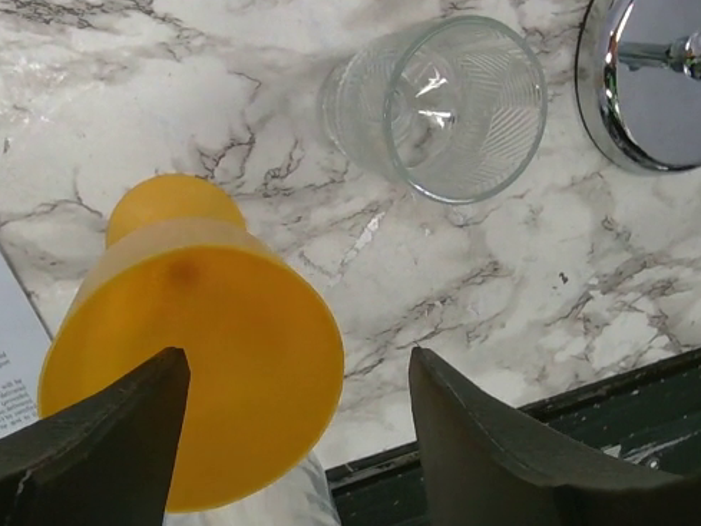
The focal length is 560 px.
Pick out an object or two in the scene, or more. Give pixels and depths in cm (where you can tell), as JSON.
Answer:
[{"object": "yellow wine glass", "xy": [212, 370]}, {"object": "worktop", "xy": [293, 25], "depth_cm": 29.2}, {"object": "wine glass rack", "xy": [685, 59]}]

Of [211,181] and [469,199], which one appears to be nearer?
[469,199]

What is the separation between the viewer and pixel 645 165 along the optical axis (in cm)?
37.1

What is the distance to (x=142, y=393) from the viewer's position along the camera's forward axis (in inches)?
4.35

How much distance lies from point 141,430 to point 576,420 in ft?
1.314

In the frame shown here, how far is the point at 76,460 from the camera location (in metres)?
0.080

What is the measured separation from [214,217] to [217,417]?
133mm

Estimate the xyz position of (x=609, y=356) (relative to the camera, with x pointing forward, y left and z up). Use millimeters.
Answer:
(426, -195, -70)

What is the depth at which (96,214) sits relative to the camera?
28.5 cm

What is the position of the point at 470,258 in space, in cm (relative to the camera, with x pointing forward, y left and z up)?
(36.4, -7.7, 0.2)

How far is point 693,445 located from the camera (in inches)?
18.94

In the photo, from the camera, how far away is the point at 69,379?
0.484 ft

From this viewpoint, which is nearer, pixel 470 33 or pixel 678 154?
pixel 470 33

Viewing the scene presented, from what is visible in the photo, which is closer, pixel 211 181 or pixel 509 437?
pixel 509 437

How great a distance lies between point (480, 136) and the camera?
23.9 cm

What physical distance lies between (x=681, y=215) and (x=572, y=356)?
0.411 ft

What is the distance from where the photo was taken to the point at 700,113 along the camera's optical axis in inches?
14.26

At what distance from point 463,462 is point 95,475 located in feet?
0.202
